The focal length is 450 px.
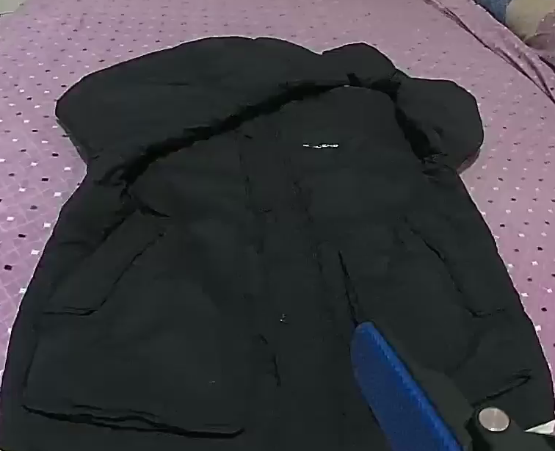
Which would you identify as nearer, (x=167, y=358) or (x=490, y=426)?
(x=490, y=426)

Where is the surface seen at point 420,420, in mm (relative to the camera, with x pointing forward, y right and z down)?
(85, 31, 39)

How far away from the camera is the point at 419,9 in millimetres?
1269

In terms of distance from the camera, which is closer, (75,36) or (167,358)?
(167,358)

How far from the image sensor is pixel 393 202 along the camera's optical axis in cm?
54.4

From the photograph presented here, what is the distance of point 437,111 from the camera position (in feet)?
2.212

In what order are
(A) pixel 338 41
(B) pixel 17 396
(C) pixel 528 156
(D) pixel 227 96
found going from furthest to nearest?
(A) pixel 338 41
(C) pixel 528 156
(D) pixel 227 96
(B) pixel 17 396

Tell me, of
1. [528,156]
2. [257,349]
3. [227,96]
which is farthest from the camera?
[528,156]

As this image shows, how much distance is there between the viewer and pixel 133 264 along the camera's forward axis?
1.435 feet

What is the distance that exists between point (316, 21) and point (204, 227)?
0.798 m

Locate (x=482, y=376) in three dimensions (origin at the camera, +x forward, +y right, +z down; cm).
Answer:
(38.9, 20.4, 14.2)

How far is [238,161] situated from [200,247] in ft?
0.543

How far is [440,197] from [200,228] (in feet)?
1.030

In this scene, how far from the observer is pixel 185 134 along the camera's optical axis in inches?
22.55

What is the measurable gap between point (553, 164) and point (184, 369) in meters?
0.775

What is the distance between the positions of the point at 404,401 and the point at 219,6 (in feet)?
3.759

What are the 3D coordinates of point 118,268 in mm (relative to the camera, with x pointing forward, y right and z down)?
(427, -155, 43)

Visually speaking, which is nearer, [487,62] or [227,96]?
[227,96]

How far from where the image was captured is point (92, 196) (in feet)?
1.516

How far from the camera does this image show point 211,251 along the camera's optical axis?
0.451m

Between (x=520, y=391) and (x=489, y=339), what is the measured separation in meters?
0.066

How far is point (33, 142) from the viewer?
59.0cm

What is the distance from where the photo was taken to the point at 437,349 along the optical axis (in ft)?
1.326
